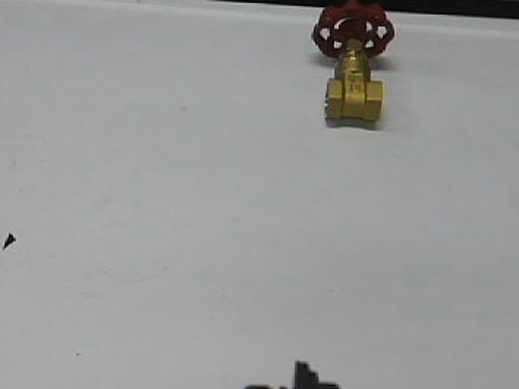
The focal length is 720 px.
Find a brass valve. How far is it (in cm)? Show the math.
Location: (354, 31)
Endpoints: (351, 117), (355, 0)
Size in pixels = √((355 − 351)² + (117 − 0)²) = 117 px
Actual size ≈ 7.6 cm
Depth = focal length × actual size / size in pixels = 720 × 7.6 / 117 = 46.8 cm
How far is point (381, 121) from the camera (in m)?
0.47
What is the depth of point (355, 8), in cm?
46.2
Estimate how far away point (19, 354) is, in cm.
34.9
